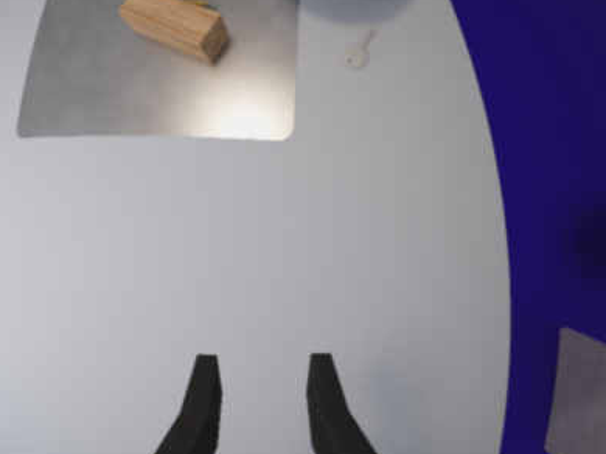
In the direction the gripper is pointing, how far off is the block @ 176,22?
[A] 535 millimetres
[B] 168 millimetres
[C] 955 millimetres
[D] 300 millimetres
D
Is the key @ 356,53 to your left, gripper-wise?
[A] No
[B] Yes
A
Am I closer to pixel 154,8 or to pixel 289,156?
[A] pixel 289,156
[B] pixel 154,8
A
